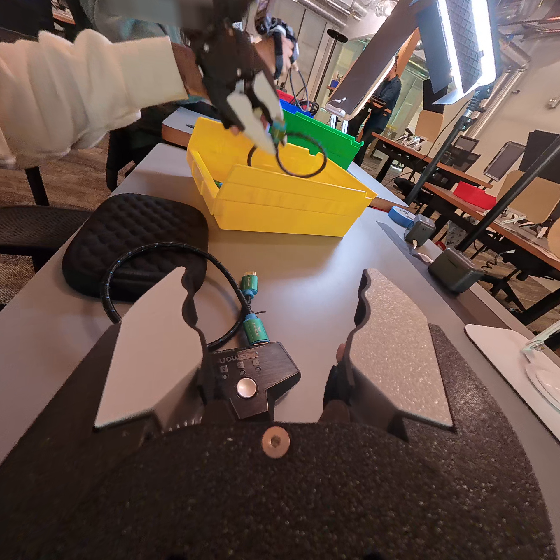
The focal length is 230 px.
Of the point at column 38, row 218 and the point at column 535, row 243, the camera is farther from the point at column 535, row 243.
From the viewpoint of this photo, the point at column 40, row 314 is 7 inches away.
Of the two, the point at column 453, row 407 and the point at column 160, row 183, the one nearest the camera is the point at column 453, row 407.
